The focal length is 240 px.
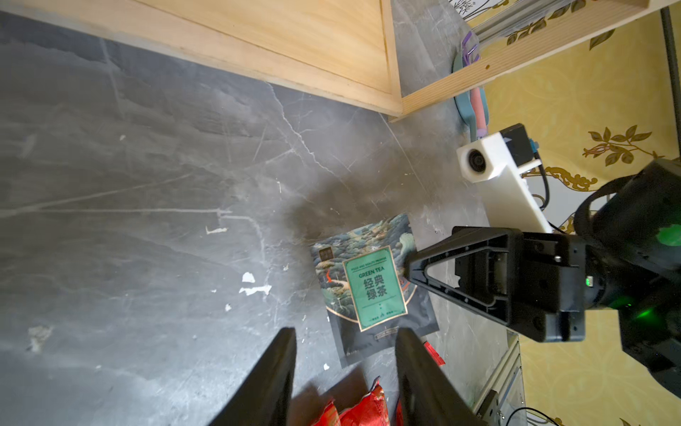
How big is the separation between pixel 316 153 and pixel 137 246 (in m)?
0.15

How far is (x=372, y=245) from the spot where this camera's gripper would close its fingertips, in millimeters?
89

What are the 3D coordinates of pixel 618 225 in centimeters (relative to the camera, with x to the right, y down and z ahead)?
(21.2, 1.4, 18.2)

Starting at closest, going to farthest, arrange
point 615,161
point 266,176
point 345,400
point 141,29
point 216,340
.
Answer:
point 141,29, point 216,340, point 266,176, point 345,400, point 615,161

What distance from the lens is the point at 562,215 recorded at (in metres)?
0.54

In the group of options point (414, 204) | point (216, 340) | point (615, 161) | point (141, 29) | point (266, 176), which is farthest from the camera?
point (615, 161)

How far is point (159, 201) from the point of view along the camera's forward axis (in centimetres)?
14.3

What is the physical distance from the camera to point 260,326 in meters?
0.18

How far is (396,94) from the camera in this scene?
28.3 centimetres

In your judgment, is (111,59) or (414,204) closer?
(111,59)

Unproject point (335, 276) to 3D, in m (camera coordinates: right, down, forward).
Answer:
(-0.005, 0.048, 0.175)

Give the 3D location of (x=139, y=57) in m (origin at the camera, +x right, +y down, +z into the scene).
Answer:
(-0.121, -0.083, 0.142)

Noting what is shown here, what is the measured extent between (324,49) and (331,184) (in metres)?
0.11

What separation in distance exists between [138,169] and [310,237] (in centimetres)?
12.6

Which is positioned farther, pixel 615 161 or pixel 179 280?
pixel 615 161

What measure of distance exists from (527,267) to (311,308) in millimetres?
171

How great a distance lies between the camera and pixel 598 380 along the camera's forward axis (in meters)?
0.51

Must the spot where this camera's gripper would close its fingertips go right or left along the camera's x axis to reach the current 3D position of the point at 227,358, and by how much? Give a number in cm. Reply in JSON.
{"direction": "left", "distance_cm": 7.8}

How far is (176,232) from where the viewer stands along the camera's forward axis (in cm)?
14.7

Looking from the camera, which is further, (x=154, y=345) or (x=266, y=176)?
(x=266, y=176)

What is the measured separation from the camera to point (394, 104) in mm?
276

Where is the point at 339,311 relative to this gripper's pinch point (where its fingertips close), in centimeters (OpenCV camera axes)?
(-0.2, 2.2, 7.9)

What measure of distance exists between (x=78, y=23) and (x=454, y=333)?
0.49 m

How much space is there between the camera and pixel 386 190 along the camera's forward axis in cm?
29.2

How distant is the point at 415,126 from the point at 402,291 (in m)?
0.25

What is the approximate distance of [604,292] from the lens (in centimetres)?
17.8

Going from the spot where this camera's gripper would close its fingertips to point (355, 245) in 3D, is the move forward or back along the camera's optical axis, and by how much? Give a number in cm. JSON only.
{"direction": "forward", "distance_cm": 8.2}
